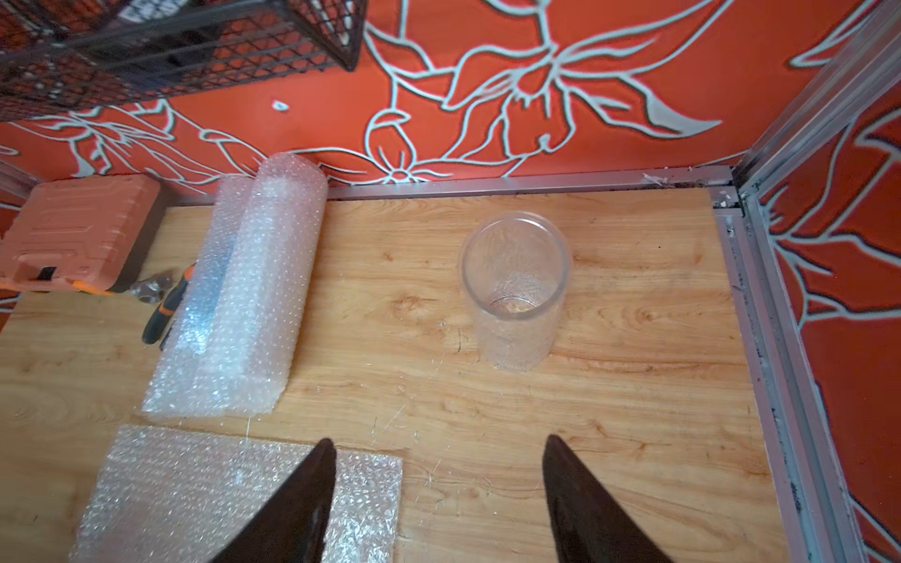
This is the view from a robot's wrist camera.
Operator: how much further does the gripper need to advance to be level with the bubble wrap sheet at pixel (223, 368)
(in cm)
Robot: Roughly 20cm ahead of the tips.
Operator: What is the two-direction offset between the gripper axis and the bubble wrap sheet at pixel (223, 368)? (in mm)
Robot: It's 235mm left and 147mm down.
